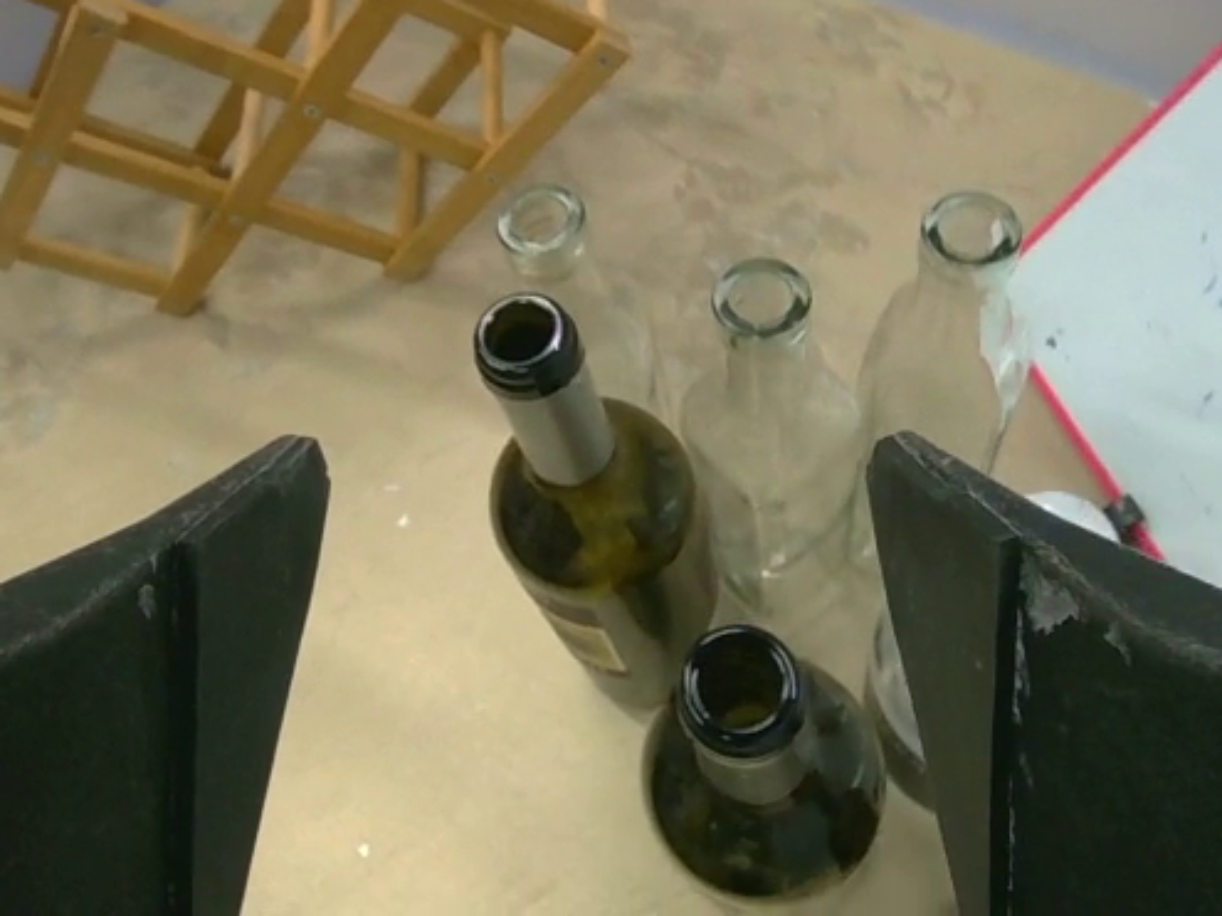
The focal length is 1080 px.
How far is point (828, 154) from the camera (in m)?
0.673
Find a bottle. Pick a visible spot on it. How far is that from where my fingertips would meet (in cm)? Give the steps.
Where the fingertips would meet: pixel (596, 451), depth ≈ 15.0 cm
Bottle: pixel (598, 507), depth ≈ 34.7 cm
Forward = object depth - fingertip depth = 34.7 - 15.0 = 19.7 cm
Right of the fingertips ≈ -0.1 cm
Down from the fingertips ≈ 3.8 cm
Total distance = √(forward² + right² + down²) = √(19.7² + (-0.1)² + 3.8²) = 20.1 cm
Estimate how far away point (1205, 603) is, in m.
0.087
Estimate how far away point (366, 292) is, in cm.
67.5
